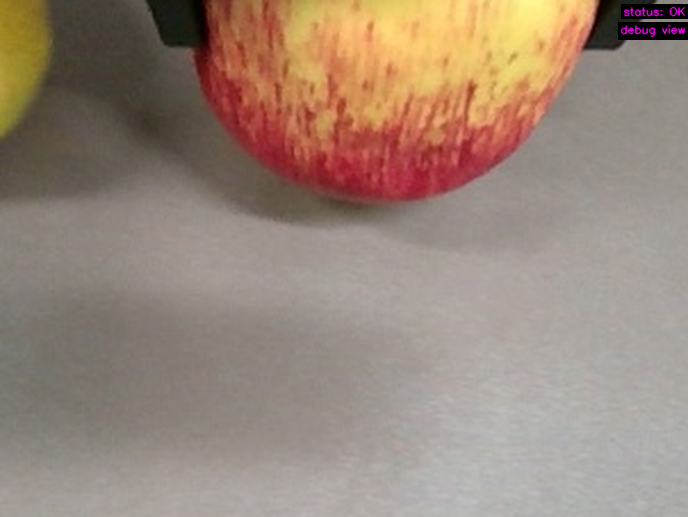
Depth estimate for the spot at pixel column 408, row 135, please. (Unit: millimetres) 134
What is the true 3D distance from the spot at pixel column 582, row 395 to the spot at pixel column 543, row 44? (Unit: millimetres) 86
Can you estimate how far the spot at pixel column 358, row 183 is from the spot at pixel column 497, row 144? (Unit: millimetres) 23
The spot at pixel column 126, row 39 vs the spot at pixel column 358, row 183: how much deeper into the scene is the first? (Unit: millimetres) 40
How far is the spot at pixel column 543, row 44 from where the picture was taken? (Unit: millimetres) 128
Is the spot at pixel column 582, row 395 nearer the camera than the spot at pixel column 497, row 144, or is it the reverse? spot at pixel column 497, row 144
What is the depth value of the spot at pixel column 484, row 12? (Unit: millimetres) 121
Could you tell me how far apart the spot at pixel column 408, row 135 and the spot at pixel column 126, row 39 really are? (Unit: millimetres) 80
